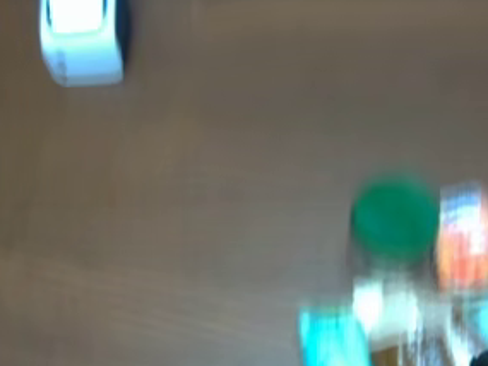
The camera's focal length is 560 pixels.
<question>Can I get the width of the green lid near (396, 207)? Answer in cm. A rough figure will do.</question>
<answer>6 cm</answer>
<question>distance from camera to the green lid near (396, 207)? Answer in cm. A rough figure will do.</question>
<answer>42 cm</answer>
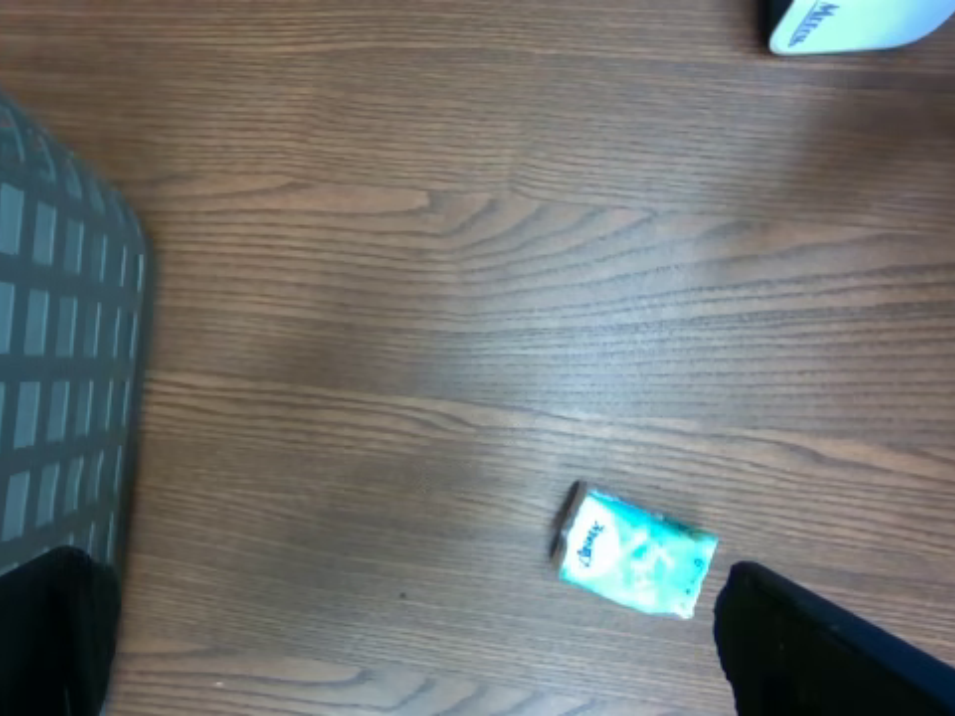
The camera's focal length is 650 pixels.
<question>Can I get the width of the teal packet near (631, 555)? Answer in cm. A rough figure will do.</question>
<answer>5 cm</answer>
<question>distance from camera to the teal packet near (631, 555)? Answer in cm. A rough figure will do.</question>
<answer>34 cm</answer>
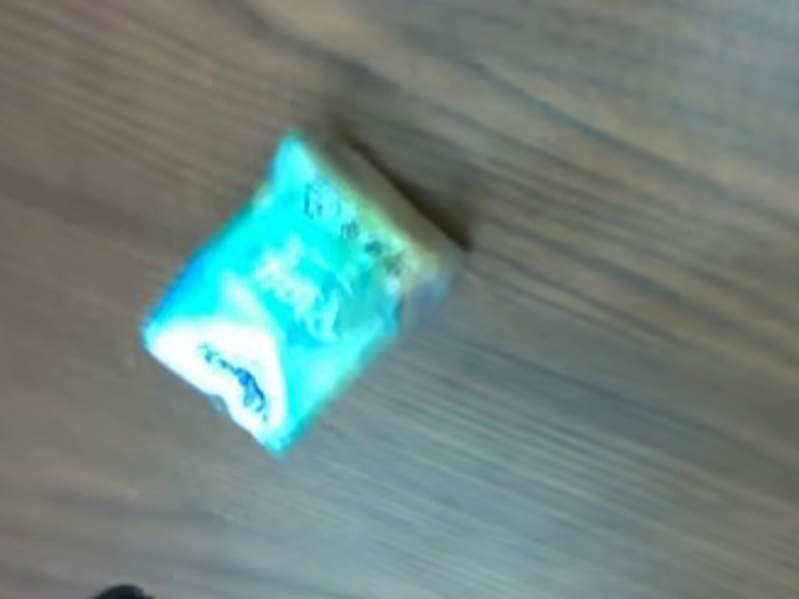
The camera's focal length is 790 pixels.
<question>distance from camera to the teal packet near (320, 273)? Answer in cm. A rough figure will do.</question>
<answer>19 cm</answer>
